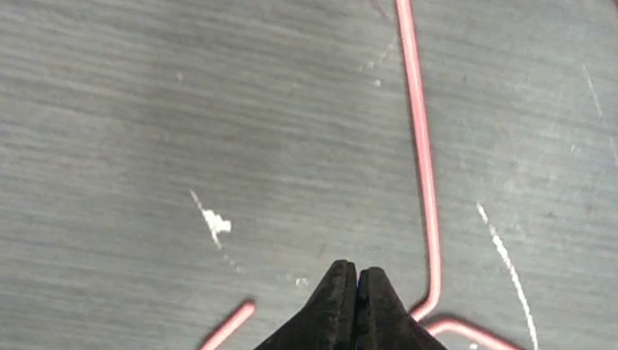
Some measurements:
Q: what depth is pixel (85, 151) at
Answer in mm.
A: 206
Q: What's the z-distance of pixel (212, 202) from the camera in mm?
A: 212
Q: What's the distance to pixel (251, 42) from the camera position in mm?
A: 197
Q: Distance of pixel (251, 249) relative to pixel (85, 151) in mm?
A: 66
